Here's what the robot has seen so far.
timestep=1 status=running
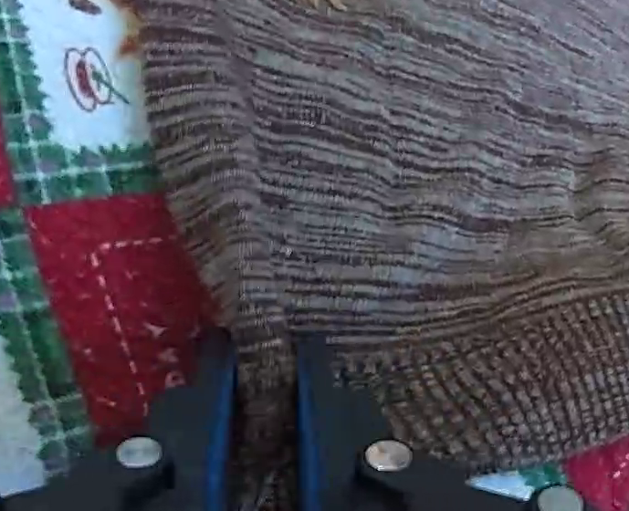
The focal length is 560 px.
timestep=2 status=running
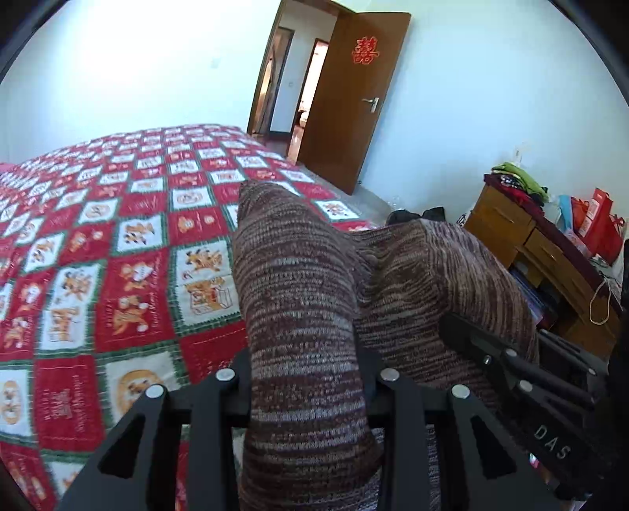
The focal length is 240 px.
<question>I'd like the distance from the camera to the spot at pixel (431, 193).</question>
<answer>roughly 66.9 inches</answer>
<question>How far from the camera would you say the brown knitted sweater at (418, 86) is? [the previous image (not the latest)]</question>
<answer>roughly 6.4 inches</answer>
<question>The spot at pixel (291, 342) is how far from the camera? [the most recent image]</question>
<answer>roughly 3.1 inches</answer>
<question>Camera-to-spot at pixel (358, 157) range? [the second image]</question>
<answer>roughly 84.0 inches</answer>
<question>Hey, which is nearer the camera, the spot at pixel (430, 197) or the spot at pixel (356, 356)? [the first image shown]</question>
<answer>the spot at pixel (356, 356)</answer>
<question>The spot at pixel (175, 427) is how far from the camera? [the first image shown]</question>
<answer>roughly 3.2 inches</answer>
